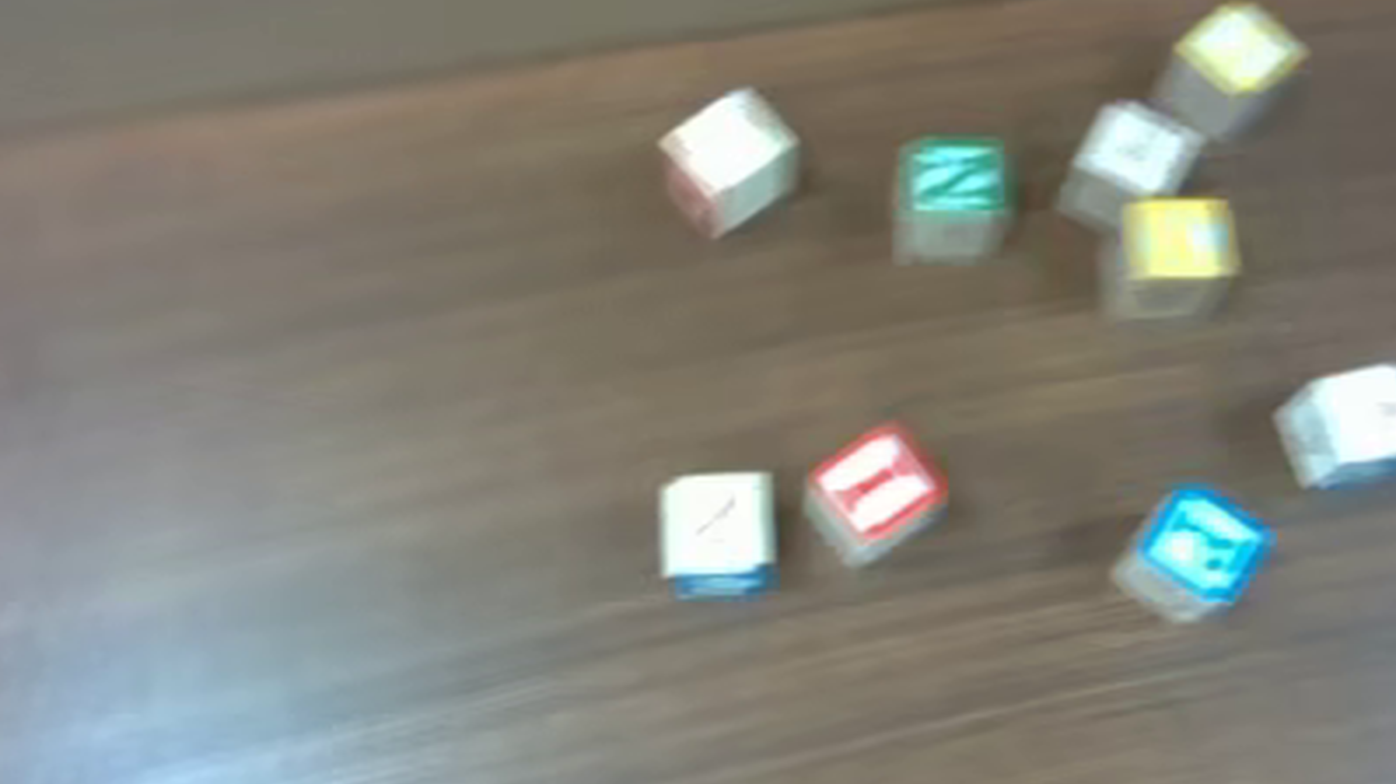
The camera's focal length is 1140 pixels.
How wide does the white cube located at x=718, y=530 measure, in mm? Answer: 36 millimetres
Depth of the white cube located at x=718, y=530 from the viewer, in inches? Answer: 14 inches
